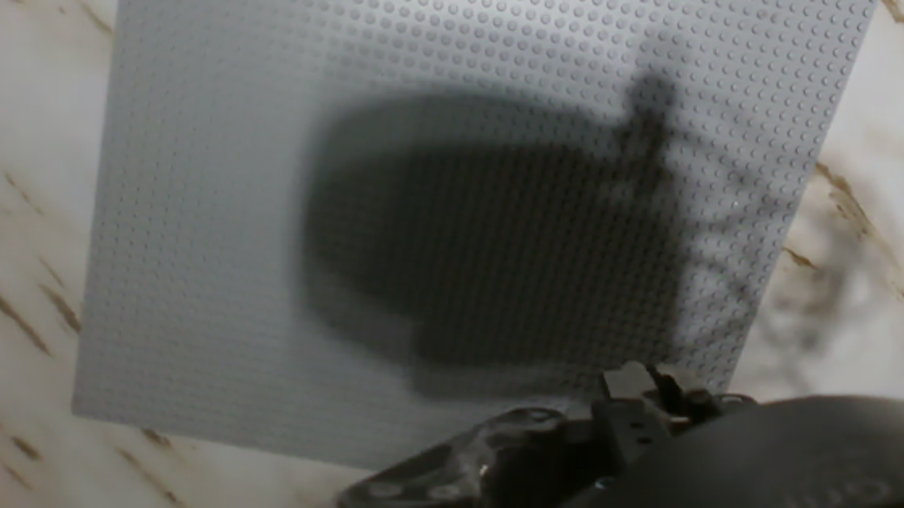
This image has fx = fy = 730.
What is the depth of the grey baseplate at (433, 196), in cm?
41.0
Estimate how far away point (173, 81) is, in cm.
38.6
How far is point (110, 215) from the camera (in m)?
0.404
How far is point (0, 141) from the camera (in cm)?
38.9
